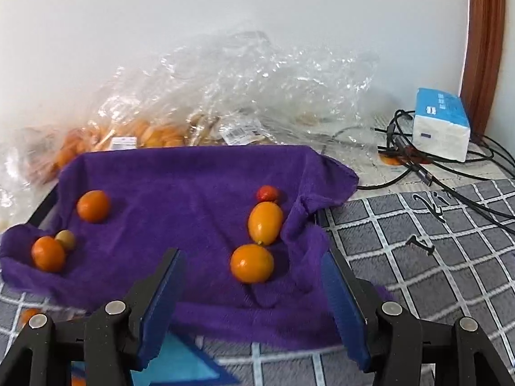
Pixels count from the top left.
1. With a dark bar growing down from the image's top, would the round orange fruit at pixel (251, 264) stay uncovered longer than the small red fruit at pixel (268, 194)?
yes
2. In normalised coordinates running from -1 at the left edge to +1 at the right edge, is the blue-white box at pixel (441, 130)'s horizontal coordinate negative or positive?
positive
